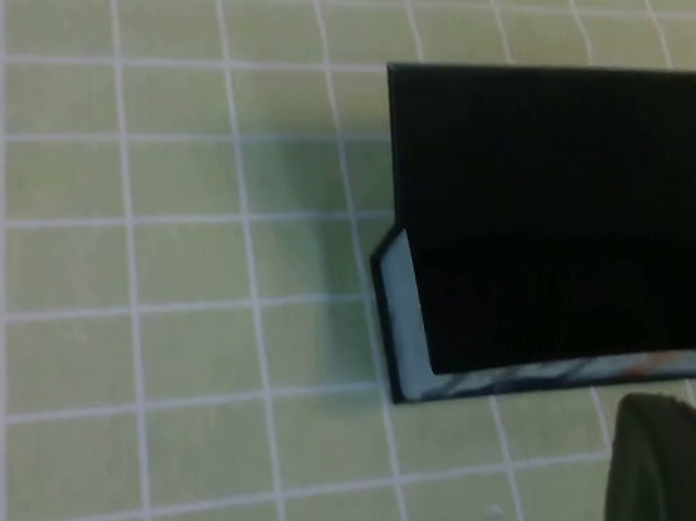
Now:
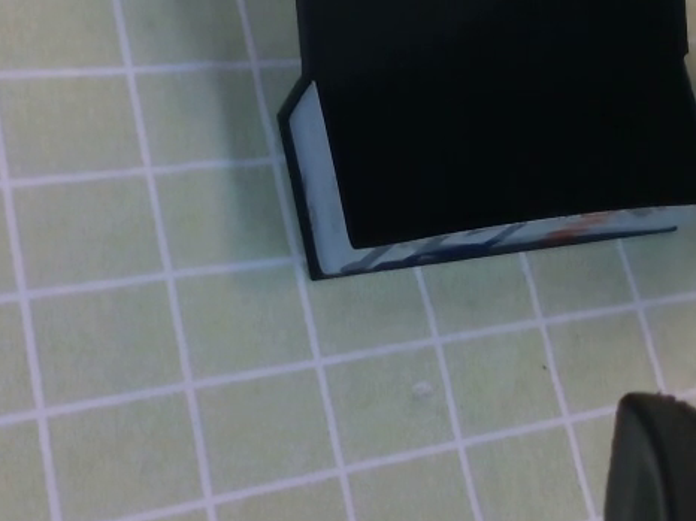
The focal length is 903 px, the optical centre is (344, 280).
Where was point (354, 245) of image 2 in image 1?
[435, 371]
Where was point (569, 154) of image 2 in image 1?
[634, 299]
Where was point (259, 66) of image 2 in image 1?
[356, 217]
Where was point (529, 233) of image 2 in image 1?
[600, 369]
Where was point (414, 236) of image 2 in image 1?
[491, 365]
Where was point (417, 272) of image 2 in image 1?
[492, 401]
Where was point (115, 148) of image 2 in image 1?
[227, 282]
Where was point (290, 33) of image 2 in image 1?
[382, 188]
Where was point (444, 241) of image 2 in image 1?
[518, 372]
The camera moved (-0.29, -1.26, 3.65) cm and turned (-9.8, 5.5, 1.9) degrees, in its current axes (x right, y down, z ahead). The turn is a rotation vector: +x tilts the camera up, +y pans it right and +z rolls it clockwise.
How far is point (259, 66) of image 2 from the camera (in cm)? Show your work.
Same point in image 1: (356, 217)
Lens distortion: small
With the camera's turn undone = (356, 217) rotated by (9.8, -5.5, -1.9) degrees = (263, 59)
Disparity in y = 59 - 66 = -7 px, too small to triangulate
Depth by eye ~ 35.0 cm
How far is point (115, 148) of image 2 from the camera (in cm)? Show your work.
Same point in image 1: (227, 282)
Lens distortion: small
With the camera's turn undone = (227, 282) rotated by (9.8, -5.5, -1.9) degrees = (132, 130)
Disparity in y = 130 - 148 = -18 px
Pixels from centre = 130 - 280 = -150 px
Depth = (focal length * move down - pixels from centre * move ahead) / disparity = (903 * (-1.26) - (-150) * 3.65) / (-18) = (-1137.78 - (-547.5)) / (-18) = -590.28 / (-18) = 32.8 cm
